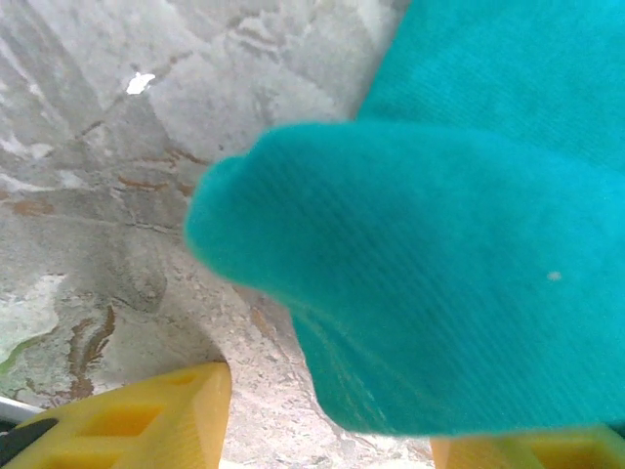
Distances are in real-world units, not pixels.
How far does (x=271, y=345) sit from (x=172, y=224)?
3.6cm

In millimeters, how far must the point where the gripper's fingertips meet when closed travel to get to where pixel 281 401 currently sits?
14

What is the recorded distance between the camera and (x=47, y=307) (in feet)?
0.257

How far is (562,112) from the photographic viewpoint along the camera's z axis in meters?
0.061

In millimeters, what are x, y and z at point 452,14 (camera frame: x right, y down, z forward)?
(19, -31, 53)

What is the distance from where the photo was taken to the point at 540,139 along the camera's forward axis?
0.204 feet

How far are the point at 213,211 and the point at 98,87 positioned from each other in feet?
0.081

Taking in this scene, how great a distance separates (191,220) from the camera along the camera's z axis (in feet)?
0.219

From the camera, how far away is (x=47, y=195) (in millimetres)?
65

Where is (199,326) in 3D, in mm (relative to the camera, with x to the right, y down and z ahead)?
(-26, 20, 83)

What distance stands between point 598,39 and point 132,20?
67mm

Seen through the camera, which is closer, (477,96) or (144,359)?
(477,96)

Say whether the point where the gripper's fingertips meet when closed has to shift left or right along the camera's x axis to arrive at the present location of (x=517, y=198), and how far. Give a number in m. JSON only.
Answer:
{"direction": "right", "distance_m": 0.029}

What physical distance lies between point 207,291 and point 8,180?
39mm

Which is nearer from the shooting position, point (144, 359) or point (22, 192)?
point (22, 192)

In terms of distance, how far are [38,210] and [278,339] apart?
0.053 meters

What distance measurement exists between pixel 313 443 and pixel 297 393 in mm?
24

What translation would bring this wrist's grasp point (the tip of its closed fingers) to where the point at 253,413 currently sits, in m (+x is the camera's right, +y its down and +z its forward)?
(-0.018, 0.012, 0.008)

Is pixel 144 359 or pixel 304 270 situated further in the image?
pixel 144 359

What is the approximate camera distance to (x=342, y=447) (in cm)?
11.1

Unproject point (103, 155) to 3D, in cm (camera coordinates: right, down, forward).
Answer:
(-3.5, -1.3, 6.2)

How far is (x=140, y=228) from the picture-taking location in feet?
0.226

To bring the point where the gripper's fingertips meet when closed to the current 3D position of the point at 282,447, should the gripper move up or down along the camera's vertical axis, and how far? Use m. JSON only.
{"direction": "down", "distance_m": 0.027}

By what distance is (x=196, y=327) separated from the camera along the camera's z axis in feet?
0.273

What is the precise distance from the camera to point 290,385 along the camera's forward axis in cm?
9.5
